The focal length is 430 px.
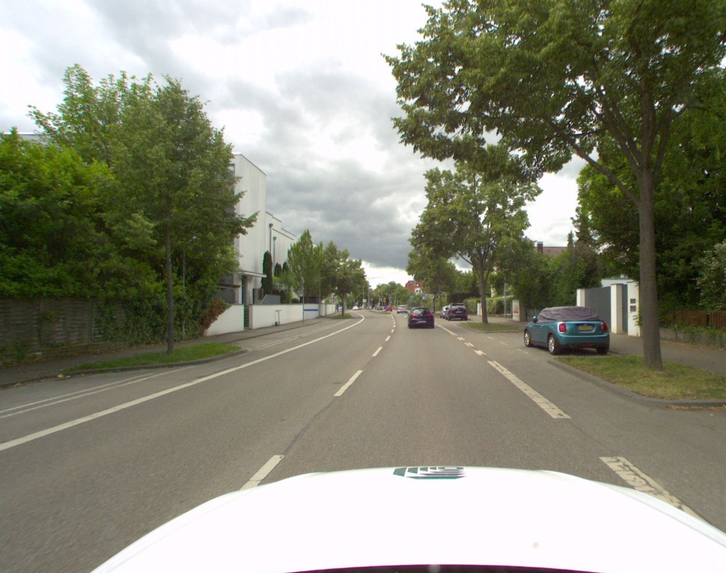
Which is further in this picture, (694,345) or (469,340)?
(469,340)

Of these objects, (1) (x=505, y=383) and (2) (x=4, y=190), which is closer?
(1) (x=505, y=383)

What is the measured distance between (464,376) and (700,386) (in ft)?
14.0

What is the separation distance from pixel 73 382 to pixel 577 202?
16125 millimetres

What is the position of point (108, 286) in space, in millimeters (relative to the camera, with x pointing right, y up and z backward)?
(-8123, -50, -15423)

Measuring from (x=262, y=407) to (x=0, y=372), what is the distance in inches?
321

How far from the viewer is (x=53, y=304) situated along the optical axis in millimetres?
13725

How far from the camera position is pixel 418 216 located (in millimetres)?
25931

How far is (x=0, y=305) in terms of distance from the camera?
12162 millimetres

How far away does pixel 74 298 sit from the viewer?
47.3ft

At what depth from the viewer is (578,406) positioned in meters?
5.80

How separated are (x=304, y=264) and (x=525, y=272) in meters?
31.7

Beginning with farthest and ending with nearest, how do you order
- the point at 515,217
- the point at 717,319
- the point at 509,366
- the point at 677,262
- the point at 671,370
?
the point at 515,217 → the point at 677,262 → the point at 717,319 → the point at 509,366 → the point at 671,370

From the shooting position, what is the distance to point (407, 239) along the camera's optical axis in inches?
1159

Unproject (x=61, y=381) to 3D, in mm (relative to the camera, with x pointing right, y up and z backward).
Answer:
(-6671, -2145, -10710)

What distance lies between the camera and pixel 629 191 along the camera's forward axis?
785 cm

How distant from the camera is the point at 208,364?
12.8 m

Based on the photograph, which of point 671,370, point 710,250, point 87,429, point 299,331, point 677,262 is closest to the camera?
point 87,429

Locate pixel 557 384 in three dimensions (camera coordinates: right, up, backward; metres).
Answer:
(3.64, -1.79, -7.47)

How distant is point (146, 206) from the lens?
528 inches

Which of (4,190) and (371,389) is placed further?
(4,190)

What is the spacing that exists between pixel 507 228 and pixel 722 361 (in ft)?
53.1

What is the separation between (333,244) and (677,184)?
4845 centimetres
